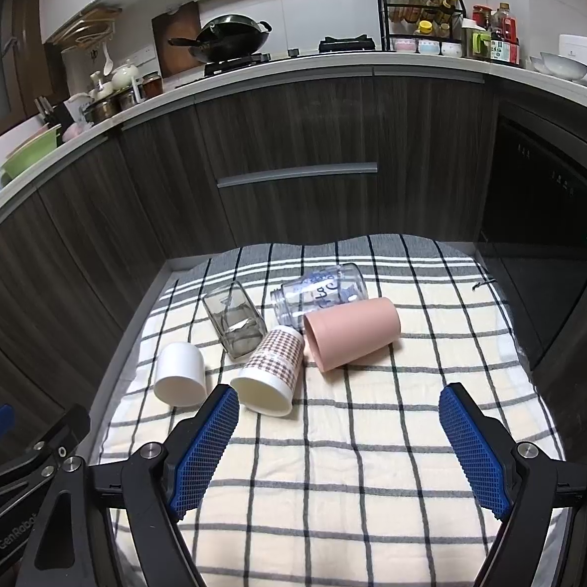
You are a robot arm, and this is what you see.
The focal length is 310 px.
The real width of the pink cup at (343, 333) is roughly 0.066 m.
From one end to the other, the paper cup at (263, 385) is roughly 0.105 m.
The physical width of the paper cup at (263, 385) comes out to 0.062 m.
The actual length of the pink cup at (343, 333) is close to 0.119 m.
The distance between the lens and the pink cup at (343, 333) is 0.347 m.
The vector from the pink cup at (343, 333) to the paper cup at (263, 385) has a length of 0.107 m.
